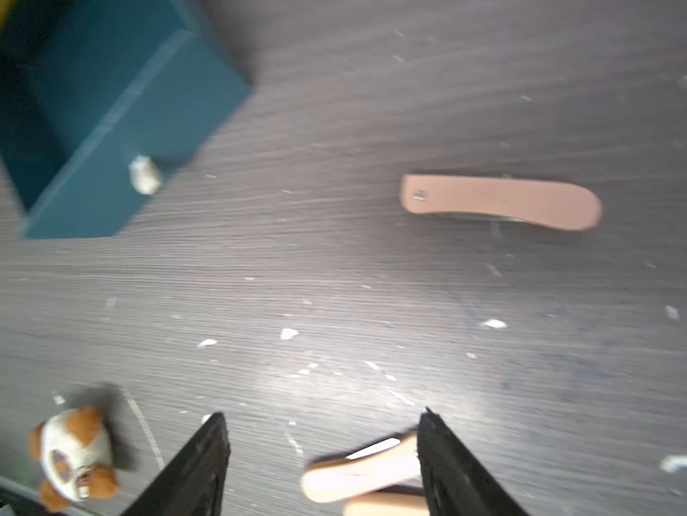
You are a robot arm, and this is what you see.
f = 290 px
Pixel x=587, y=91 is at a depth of 6 inches.
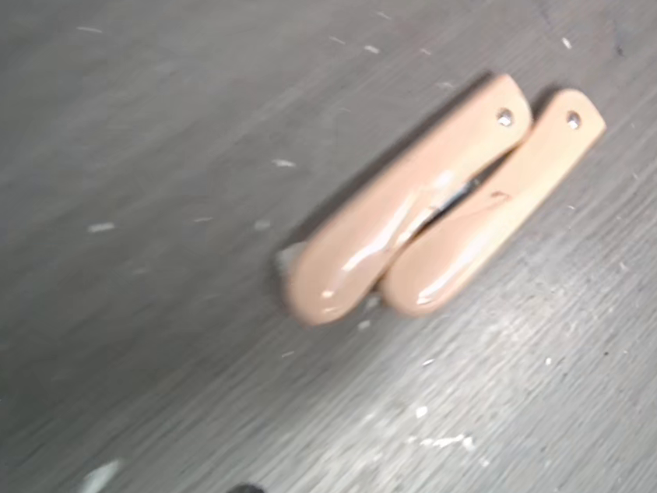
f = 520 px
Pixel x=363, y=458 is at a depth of 7 inches.
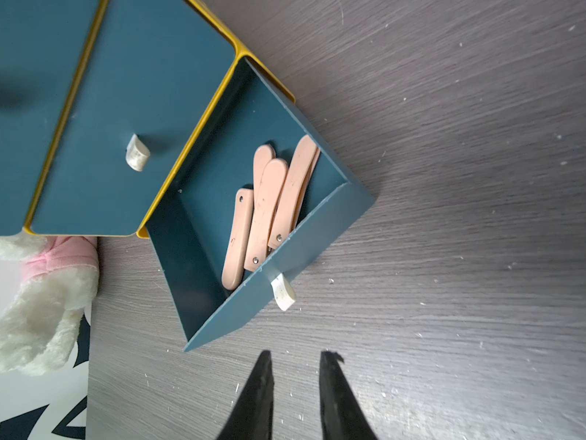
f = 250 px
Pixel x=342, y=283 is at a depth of 8 inches.
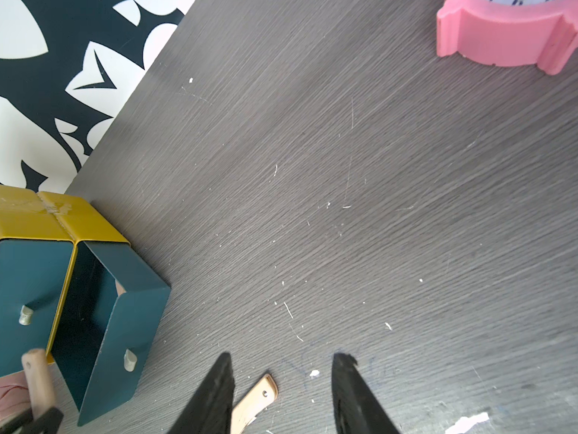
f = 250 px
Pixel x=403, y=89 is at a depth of 8 inches.
